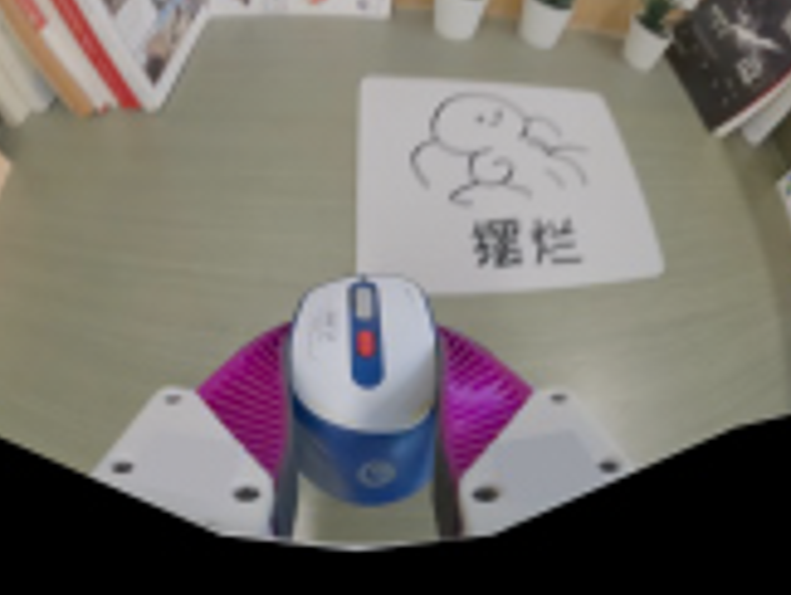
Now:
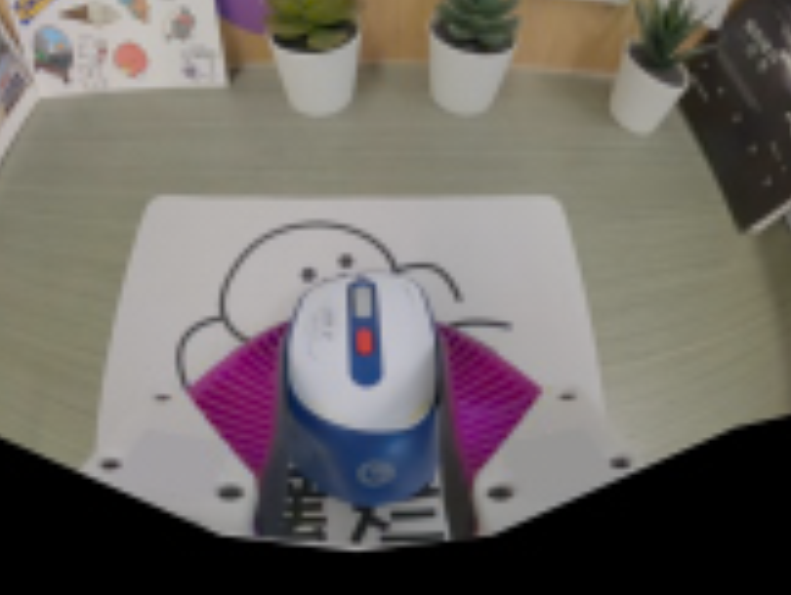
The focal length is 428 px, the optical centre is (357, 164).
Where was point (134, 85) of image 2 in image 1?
[312, 10]
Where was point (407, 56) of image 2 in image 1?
[503, 10]
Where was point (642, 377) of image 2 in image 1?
[660, 191]
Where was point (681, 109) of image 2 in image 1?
[667, 57]
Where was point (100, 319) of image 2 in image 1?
[341, 150]
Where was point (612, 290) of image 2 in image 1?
[635, 144]
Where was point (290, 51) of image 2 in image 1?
out of view
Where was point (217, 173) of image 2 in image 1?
[401, 67]
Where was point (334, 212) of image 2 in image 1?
[483, 90]
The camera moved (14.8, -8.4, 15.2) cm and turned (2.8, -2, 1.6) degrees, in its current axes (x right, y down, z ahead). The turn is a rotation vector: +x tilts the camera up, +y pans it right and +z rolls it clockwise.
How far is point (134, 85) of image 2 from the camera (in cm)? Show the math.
Match in image 1: (312, 10)
Lens distortion: too large to triangulate
Estimated depth ≈ 32.4 cm
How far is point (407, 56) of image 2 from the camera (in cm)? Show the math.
Match in image 1: (503, 10)
Lens distortion: too large to triangulate
Estimated depth ≈ 33.1 cm
